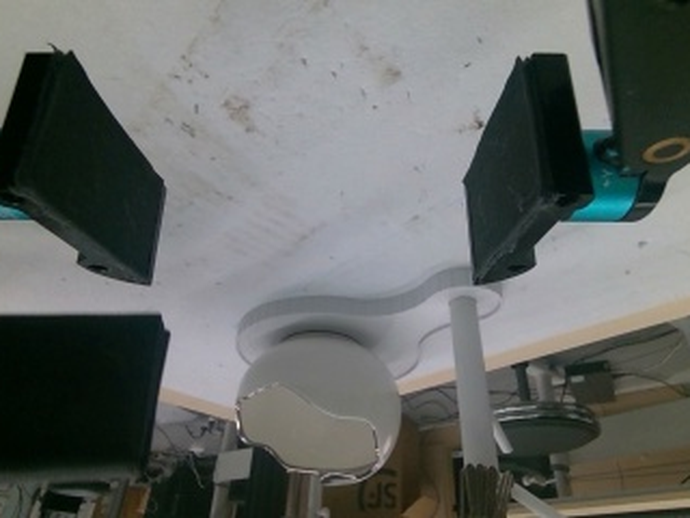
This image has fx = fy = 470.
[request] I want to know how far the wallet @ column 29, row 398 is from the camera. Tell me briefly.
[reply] Depth: 25.4 centimeters.
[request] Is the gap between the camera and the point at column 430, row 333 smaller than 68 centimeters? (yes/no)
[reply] Yes
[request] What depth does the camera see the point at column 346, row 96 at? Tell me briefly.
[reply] 21.8 centimeters or so.
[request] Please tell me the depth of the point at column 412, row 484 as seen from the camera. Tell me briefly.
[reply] About 256.5 centimeters.
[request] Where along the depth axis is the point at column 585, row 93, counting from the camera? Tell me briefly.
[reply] Around 20.9 centimeters.
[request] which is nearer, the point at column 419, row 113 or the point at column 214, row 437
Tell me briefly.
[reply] The point at column 419, row 113 is closest.
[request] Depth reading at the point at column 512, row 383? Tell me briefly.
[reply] It's about 219.9 centimeters away.
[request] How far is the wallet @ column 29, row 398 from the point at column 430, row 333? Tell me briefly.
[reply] Somewhere around 27.5 centimeters.
